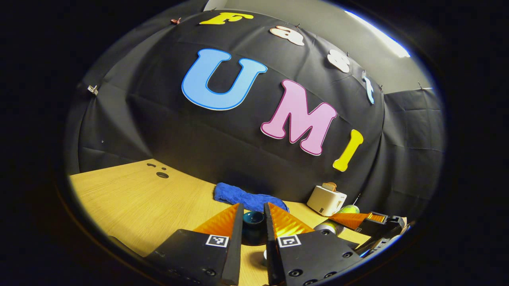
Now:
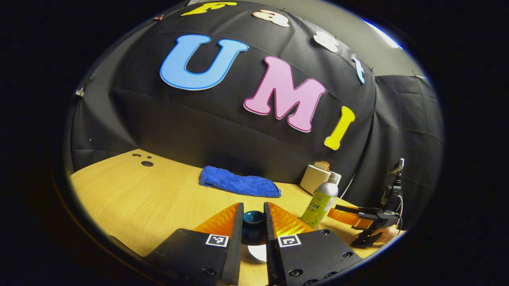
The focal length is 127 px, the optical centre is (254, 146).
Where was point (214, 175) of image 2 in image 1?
[228, 192]
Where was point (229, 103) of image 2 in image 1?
[247, 124]
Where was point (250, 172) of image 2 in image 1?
[261, 191]
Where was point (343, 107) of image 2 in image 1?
[353, 130]
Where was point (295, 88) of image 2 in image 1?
[309, 113]
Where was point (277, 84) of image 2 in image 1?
[292, 108]
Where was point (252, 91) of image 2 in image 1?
[269, 115]
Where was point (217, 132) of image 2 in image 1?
[234, 152]
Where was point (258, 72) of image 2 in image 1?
[276, 95]
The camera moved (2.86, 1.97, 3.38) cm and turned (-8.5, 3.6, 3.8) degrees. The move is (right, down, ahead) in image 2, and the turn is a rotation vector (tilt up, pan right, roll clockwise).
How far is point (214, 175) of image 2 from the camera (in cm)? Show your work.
Match in image 1: (228, 192)
Lens distortion: too large to triangulate
Depth by eye ≈ 45.7 cm
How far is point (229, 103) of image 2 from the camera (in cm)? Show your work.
Match in image 1: (247, 124)
Lens distortion: too large to triangulate
Depth by eye ≈ 47.0 cm
